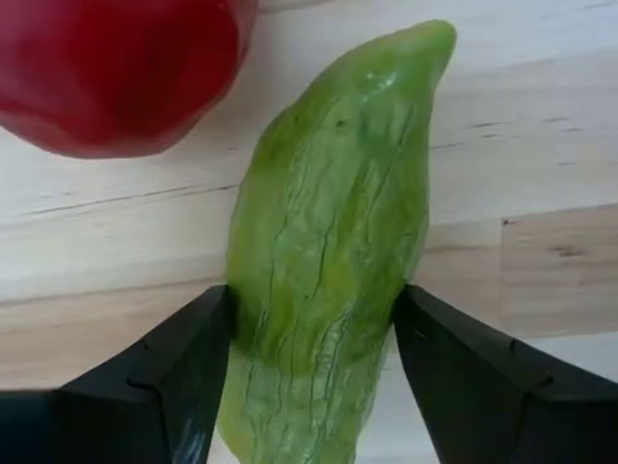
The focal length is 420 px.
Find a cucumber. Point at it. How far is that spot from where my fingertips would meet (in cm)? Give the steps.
Where the fingertips would meet: pixel (313, 306), depth ~ 10.9 cm
Cucumber: pixel (328, 223), depth ~ 8.9 cm
Forward = object depth - fingertip depth = 8.9 - 10.9 = -2.0 cm
Right of the fingertips ~ 0.1 cm
Down from the fingertips ~ -2.1 cm
Straight-line distance = sqrt(forward**2 + right**2 + down**2) = sqrt((-2.0)**2 + 0.1**2 + (-2.1)**2) = 2.9 cm
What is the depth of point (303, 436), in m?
0.10
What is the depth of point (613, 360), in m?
0.13
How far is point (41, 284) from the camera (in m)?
0.14
